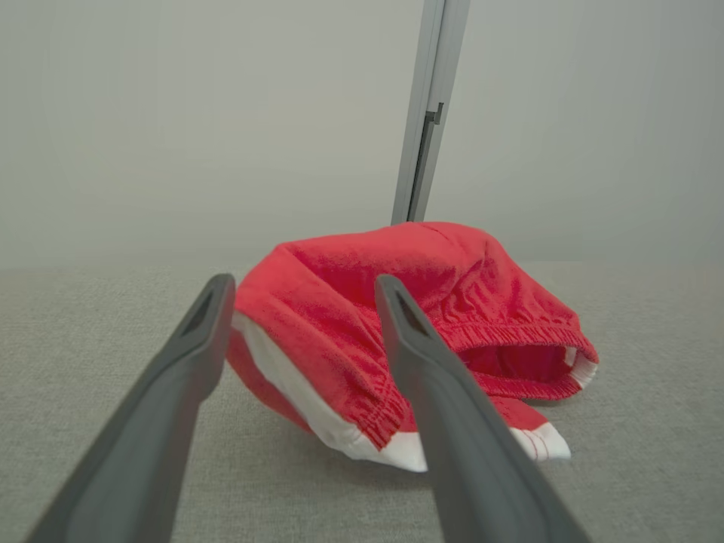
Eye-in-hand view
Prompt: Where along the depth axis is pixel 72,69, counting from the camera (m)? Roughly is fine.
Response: 0.48 m

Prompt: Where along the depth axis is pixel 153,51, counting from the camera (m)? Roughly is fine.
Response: 0.49 m

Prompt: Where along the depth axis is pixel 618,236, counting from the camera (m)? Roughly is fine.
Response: 0.81 m

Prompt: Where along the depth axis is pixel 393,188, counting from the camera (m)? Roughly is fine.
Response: 0.67 m

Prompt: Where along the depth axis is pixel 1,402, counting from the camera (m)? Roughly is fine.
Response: 0.20 m

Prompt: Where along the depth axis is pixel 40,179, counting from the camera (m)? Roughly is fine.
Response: 0.55 m

